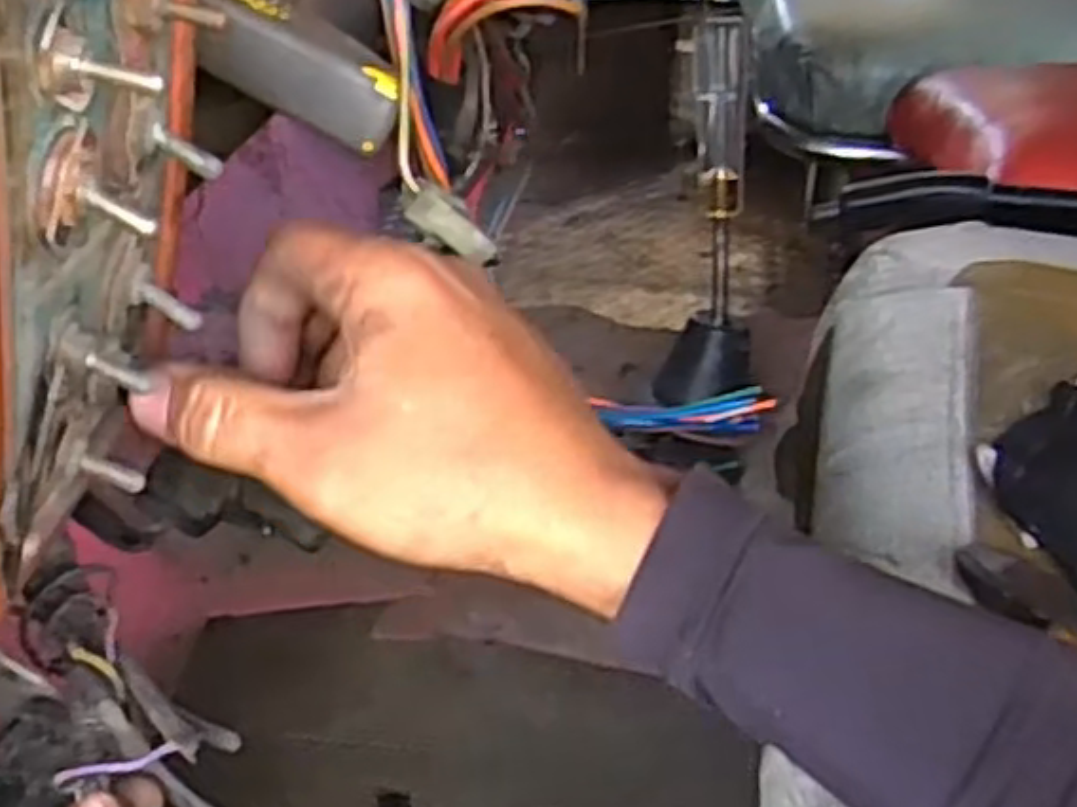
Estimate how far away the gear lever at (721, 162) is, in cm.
95.0
